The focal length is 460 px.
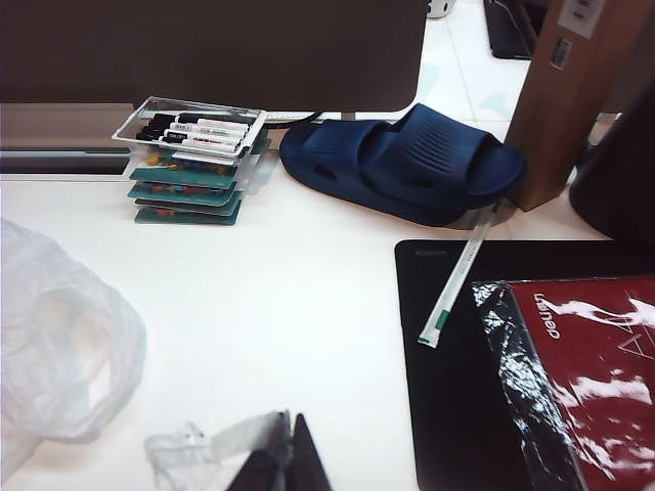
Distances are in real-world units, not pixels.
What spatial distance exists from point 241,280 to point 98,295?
0.144m

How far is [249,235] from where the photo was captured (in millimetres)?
579

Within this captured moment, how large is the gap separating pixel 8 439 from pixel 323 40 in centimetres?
57.8

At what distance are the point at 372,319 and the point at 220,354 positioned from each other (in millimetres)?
158

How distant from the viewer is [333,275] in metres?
0.533

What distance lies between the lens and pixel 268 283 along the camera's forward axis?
1.727 ft

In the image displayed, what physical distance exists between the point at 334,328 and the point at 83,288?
0.815ft

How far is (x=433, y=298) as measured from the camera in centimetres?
50.2

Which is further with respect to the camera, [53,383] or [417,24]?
[417,24]

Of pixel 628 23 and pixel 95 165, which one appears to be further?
pixel 95 165

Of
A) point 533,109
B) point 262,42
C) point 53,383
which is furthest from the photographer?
point 262,42

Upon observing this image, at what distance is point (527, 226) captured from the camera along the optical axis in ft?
1.906

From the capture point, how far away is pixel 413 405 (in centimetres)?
42.3

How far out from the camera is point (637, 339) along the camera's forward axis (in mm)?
458

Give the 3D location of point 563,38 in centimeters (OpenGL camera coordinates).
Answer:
(22.8, 20.4, -46.4)

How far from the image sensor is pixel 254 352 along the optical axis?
0.467 m

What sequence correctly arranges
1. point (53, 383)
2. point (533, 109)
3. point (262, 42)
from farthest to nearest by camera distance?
point (262, 42) → point (533, 109) → point (53, 383)

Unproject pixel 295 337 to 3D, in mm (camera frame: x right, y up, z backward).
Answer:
(-39, -96, -478)

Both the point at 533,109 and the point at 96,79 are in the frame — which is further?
the point at 96,79

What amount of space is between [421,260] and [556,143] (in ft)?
0.654

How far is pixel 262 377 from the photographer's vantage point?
17.63 inches

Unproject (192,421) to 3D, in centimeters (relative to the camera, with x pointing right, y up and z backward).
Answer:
(-12.6, -16.0, -42.0)

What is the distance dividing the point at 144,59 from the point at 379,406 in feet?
1.886
